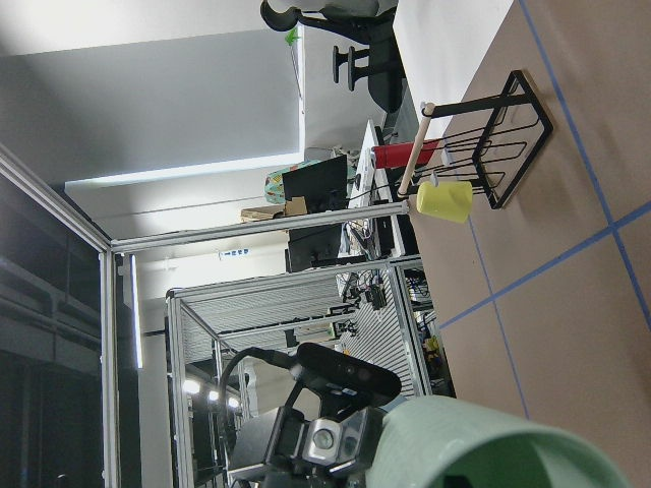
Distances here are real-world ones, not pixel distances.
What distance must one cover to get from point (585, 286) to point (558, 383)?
0.20 m

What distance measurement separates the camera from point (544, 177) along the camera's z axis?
0.74 m

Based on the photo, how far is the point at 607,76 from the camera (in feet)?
1.89

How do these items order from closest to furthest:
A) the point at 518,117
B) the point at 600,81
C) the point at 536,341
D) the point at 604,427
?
the point at 600,81
the point at 604,427
the point at 518,117
the point at 536,341

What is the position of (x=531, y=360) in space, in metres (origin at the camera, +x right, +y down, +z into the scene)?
(0.380, 0.219, 0.866)

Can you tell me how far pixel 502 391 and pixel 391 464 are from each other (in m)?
0.94

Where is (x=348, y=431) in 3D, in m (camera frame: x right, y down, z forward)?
(0.010, 0.083, 0.205)

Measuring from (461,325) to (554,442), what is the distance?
1.06 m

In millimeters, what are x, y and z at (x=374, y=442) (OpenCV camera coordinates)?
(20, 83, 194)

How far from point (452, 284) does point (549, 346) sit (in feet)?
1.38

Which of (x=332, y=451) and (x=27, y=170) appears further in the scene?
(x=27, y=170)

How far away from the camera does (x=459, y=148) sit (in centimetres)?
103.7

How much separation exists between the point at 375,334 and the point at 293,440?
7.774ft

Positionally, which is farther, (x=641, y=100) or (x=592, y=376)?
(x=592, y=376)

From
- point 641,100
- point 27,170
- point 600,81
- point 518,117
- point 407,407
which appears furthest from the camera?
point 27,170

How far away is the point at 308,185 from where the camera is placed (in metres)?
2.27

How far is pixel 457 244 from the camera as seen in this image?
1.14 metres

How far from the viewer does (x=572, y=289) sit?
71.2 centimetres

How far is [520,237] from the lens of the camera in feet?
2.75

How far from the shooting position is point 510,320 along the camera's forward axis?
92.3 cm

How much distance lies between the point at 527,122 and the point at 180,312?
5.502 feet

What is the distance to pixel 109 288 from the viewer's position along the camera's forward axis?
133.6 cm

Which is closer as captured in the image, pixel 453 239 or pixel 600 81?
pixel 600 81
